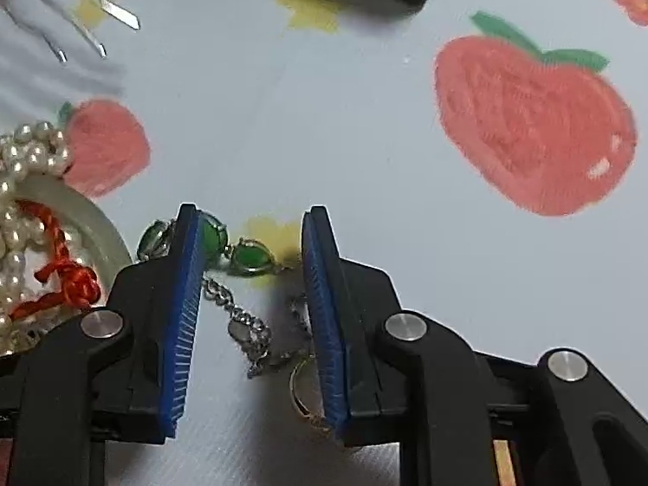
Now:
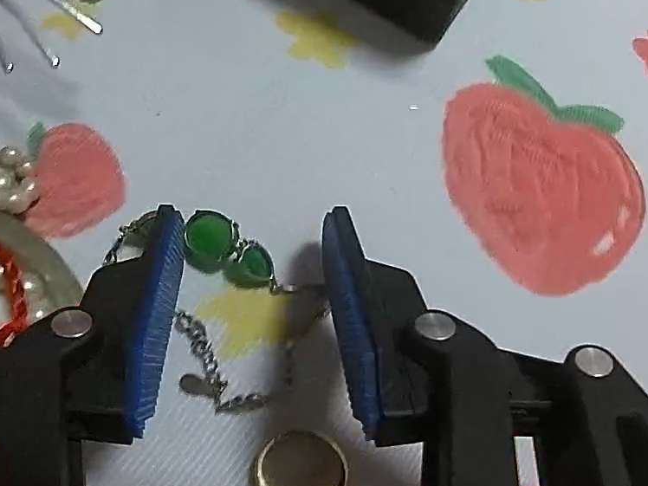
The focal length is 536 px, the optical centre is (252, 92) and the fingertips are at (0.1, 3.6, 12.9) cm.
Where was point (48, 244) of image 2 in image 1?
[84, 198]
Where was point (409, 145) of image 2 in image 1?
[403, 93]
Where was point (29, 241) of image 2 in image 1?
[67, 197]
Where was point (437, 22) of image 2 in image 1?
out of view
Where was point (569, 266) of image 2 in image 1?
[567, 188]
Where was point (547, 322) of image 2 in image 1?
[551, 238]
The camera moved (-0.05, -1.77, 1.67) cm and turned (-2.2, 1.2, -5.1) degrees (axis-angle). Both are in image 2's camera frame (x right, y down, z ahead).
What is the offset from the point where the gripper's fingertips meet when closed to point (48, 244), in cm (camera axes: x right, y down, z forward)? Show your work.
Same point in image 1: (84, 198)
Lens distortion: too large to triangulate
Depth ≈ 11.5 cm
Right of the camera ≈ -4.8 cm
Down from the camera ≈ 3.6 cm
From the fingertips = (right, down, depth) - fingertips = (-4.8, 3.6, 11.5) - (0.1, 3.6, 12.9) = (-4.9, 0.0, -1.4) cm
Between the fingers? maybe
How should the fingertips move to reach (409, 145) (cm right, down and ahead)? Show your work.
Same point in image 1: (403, 93)
Lens distortion: small
Without the rotation = (403, 93) rotated by (2.2, -1.2, 5.1) degrees = (391, 85)
Disparity in y = 85 - 145 = -60 px
Pixels from centre = 85 - 92 = -7 px
Depth = (focal length * move down - pixels from centre * move ahead) / disparity = (536 * (-1.77) - (-7) * 1.67) / (-60) = (-948.72 - (-11.69)) / (-60) = -937.03 / (-60) = 15.6 cm
Right of the camera = (x - centre x) * depth / focal length = (409 - 252) * 15.6 / 536 = 4.6 cm
Down from the camera = (y - centre y) * depth / focal length = (145 - 92) * 15.6 / 536 = 1.5 cm
From the fingertips = (right, down, depth) - fingertips = (4.6, 1.5, 15.6) - (0.1, 3.6, 12.9) = (4.5, -2.1, 2.7) cm
Between the fingers? no
